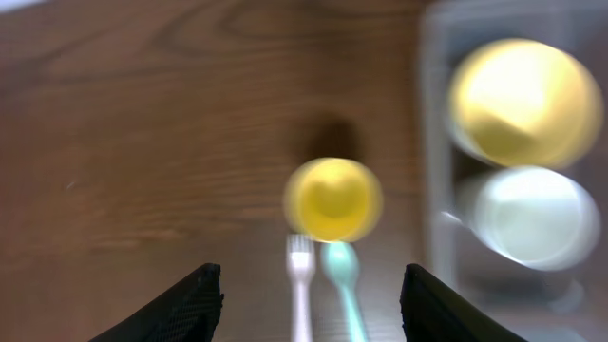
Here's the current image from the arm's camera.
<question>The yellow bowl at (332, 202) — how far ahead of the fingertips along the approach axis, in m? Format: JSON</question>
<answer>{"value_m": 0.176}</answer>
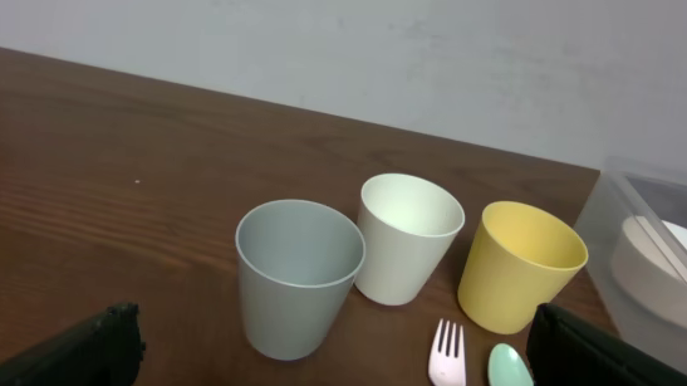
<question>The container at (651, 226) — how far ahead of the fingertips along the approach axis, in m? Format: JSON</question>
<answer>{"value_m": 0.202}</answer>
